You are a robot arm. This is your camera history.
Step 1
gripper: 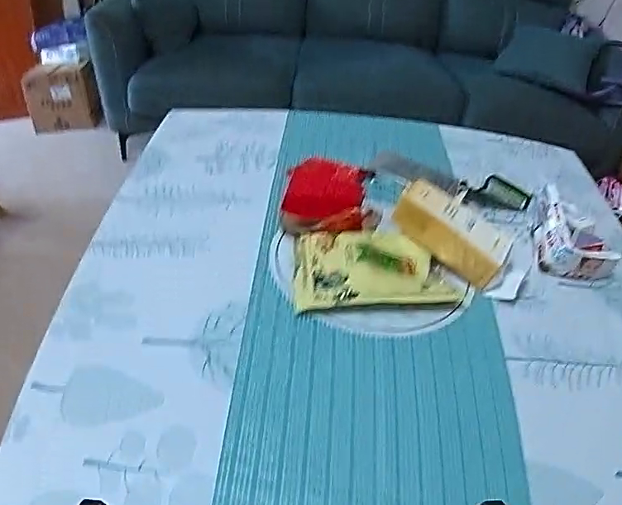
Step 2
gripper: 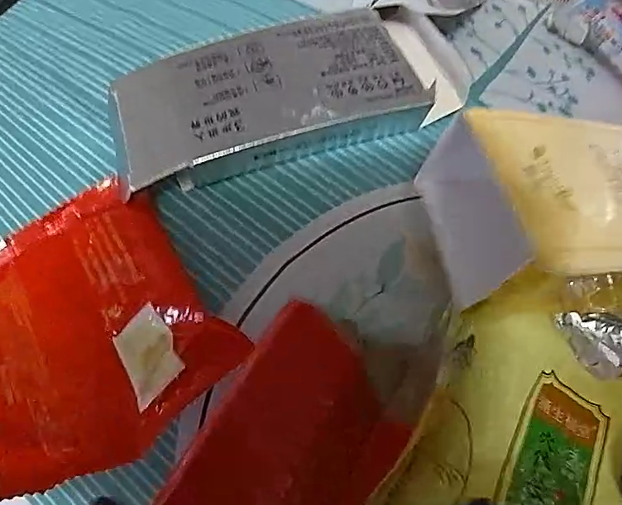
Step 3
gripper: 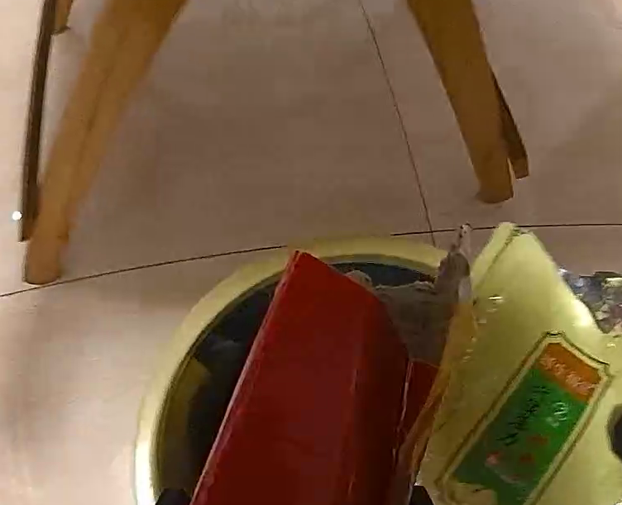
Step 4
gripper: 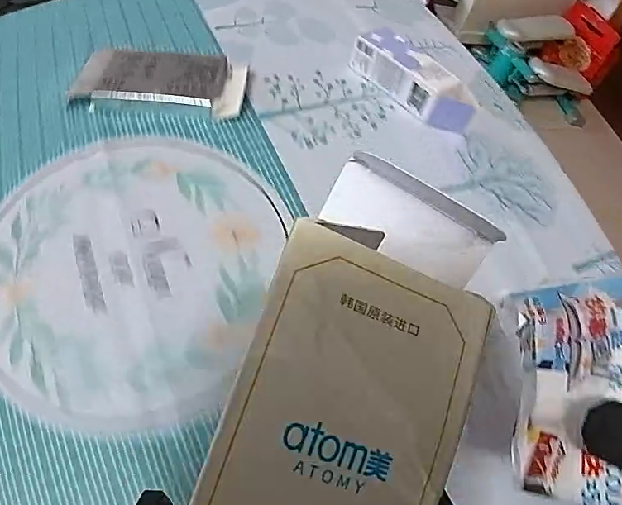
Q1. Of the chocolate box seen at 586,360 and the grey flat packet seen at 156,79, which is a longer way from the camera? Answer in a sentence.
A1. The grey flat packet is further away.

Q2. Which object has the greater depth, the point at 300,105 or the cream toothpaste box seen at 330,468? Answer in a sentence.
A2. It would be the point at 300,105.

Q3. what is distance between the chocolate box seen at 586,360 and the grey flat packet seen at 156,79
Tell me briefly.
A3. approx 0.31 m

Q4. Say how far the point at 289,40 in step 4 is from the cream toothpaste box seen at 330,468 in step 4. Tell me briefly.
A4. Around 0.40 m, point to point.

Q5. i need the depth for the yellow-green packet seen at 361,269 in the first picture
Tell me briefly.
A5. 0.45 m.

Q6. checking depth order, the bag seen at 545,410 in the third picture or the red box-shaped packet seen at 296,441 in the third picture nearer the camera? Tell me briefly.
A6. Closer: the red box-shaped packet

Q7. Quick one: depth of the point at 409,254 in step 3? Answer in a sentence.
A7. The point at 409,254 in step 3 sits about 0.26 m away.

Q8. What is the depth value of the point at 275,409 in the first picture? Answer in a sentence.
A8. The camera is 0.36 m from the point at 275,409 in the first picture.

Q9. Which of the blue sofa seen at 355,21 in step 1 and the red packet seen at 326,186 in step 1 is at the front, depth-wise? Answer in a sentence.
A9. That would be the red packet.

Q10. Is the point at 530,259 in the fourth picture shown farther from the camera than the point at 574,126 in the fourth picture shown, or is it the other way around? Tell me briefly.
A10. Probably the point at 574,126 in the fourth picture shown.

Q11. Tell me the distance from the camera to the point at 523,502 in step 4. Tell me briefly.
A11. Looks like 0.24 m.

